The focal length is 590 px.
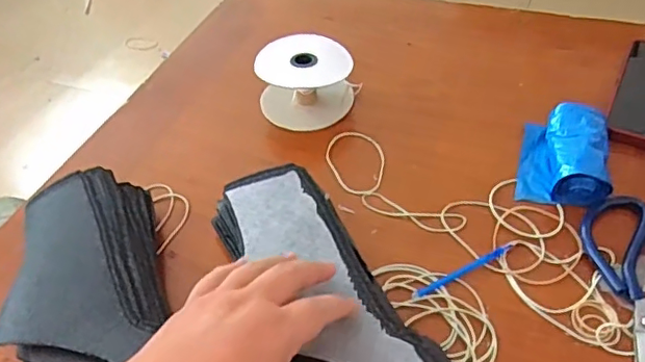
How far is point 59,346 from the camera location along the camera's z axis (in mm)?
420

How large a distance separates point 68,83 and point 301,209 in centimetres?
124.4

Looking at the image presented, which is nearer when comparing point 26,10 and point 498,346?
point 498,346

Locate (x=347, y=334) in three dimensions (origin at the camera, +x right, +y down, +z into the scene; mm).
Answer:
(17, 101, 385)

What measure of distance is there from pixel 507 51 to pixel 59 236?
1.715 ft

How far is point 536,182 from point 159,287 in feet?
1.139

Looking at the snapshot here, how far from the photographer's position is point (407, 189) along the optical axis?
1.806 feet

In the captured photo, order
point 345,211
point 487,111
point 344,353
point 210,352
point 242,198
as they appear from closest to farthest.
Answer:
point 210,352
point 344,353
point 242,198
point 345,211
point 487,111

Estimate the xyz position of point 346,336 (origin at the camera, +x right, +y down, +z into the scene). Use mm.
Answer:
(16, 102, 384)

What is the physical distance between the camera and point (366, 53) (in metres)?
0.704

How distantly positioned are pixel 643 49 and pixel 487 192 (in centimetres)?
28.5

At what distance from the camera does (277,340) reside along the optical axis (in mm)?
332

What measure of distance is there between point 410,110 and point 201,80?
0.817 feet

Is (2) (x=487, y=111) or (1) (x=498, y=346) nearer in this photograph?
(1) (x=498, y=346)

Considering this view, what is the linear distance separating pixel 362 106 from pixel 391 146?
0.072m

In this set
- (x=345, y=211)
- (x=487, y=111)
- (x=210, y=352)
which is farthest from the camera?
(x=487, y=111)

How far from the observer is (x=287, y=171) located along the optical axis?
1.628ft

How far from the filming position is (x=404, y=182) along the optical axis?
557 millimetres

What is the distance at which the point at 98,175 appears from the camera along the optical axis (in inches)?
20.98

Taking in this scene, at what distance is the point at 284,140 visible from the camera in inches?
24.28

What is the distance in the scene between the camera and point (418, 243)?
1.664ft

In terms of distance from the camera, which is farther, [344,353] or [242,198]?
[242,198]

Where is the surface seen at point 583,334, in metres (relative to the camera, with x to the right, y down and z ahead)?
(0.194, 0.114, 0.437)
